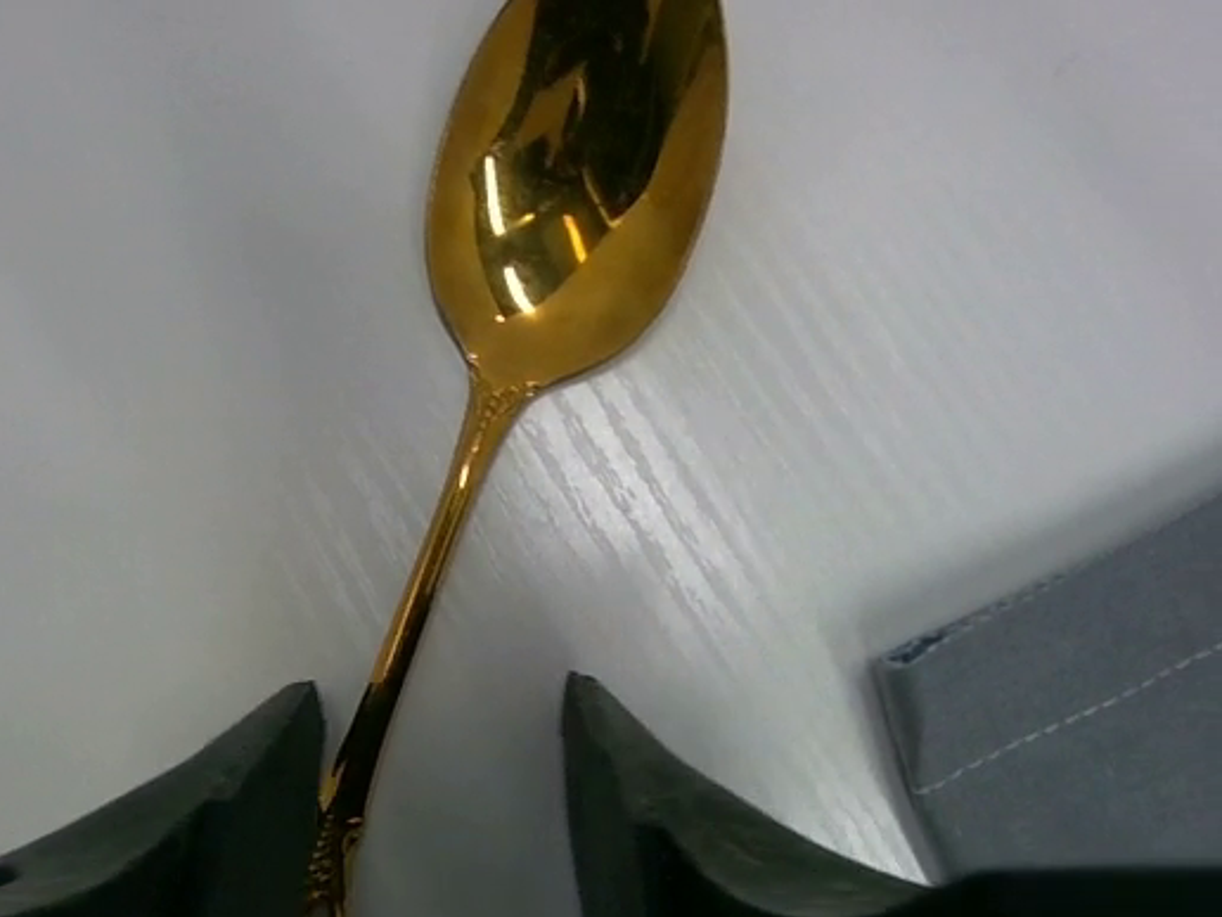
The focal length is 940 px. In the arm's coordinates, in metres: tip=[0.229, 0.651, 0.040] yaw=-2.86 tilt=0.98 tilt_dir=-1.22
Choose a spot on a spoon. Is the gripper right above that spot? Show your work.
Spoon: at (581, 140)
Where the gripper would land: (441, 696)
Gap right in the image ≈ 0.024 m
Gap up in the image ≈ 0.080 m
Image right, in the arm's axes = (cos(yaw), sin(yaw)) = (cos(-2.86), sin(-2.86)) = (-0.961, -0.278)
Image up, in the arm's axes = (-sin(yaw), cos(yaw)) = (0.278, -0.961)
Move = gap right * image right + gap up * image up = 0.024 * (-0.961, -0.278) + 0.080 * (0.278, -0.961) = (-0.001, -0.084) m
Goal = tip + move = (0.229, 0.651) + (-0.001, -0.084) = (0.228, 0.567) m
Length of the move = sqrt((-0.001)^2 + (-0.084)^2) = 0.084 m
Lined up (within 0.02 m)? 0.084 >= 0.02, so no
